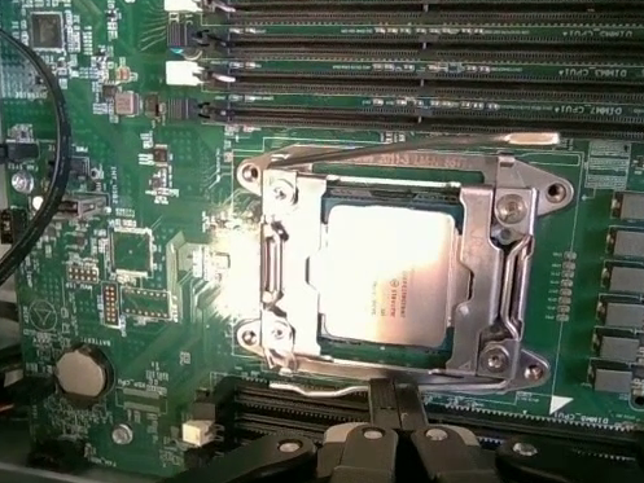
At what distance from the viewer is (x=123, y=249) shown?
0.185 meters

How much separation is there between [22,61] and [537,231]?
0.592 feet

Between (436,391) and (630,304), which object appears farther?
(436,391)

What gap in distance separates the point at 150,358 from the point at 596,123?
16.7cm

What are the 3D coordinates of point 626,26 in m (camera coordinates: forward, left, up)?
(0.130, -0.081, 0.058)

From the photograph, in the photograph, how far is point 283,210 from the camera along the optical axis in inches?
6.34

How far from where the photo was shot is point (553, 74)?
0.450ft

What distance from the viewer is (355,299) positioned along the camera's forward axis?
0.158 meters

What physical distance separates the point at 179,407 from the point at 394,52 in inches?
5.70

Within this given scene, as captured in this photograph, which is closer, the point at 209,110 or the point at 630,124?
the point at 630,124

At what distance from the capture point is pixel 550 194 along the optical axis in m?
0.144

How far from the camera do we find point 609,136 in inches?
5.32

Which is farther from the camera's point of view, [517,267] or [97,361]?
[97,361]

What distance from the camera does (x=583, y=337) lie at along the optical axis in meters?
0.149

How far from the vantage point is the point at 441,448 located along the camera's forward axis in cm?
10.3

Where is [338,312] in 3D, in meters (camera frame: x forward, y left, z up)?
(0.160, -0.006, -0.022)

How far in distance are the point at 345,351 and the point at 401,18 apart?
0.103 meters

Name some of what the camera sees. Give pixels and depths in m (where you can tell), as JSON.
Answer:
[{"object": "metal retention bracket", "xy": [499, 306], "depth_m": 0.149}, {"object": "cpu", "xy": [386, 271], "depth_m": 0.154}, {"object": "green motherboard", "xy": [109, 253], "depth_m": 0.187}, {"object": "thin wire lever", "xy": [320, 393]}]
